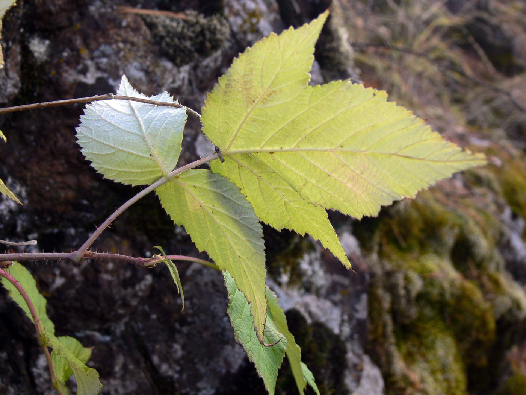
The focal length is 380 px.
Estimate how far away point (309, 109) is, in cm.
11.8
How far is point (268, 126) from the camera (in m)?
0.122
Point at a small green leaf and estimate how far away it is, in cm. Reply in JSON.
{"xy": [221, 231], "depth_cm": 12.3}
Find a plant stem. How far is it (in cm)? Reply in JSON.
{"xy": [131, 201], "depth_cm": 12.1}
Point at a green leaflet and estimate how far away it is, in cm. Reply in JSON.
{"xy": [317, 138], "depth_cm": 12.0}
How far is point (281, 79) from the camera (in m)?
0.115
